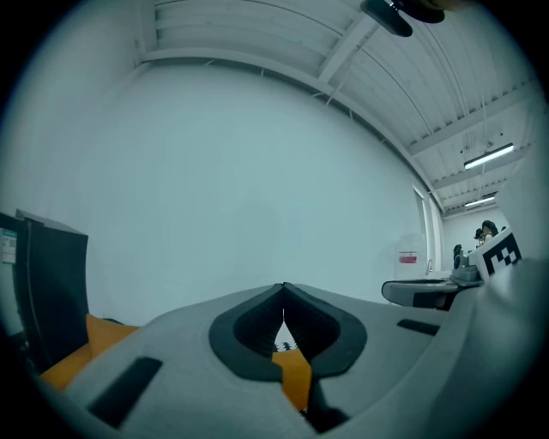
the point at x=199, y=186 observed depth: 53.6 cm.
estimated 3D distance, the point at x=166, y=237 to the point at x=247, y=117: 82.5 cm.
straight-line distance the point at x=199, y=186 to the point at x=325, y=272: 79.1 cm.
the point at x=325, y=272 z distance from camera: 68.1 cm.
